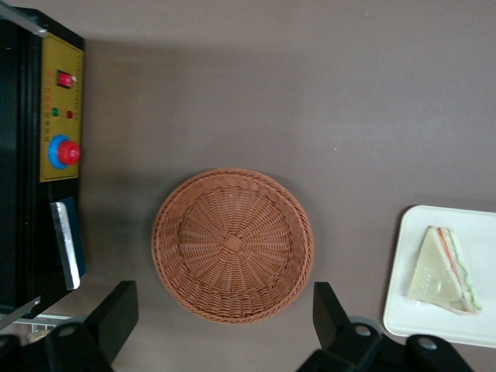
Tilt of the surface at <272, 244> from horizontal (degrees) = 1
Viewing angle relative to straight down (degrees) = 9
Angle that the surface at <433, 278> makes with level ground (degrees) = 5
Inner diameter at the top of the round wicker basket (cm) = 27
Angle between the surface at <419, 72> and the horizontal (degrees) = 0
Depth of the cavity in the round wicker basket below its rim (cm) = 4
